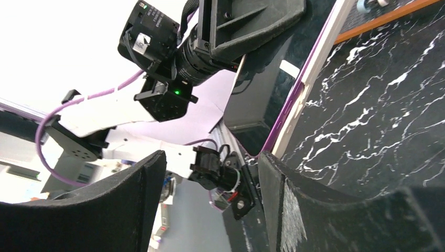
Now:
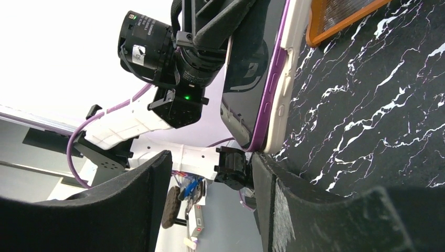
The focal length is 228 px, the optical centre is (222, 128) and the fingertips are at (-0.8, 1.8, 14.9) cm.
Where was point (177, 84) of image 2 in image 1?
[173, 79]
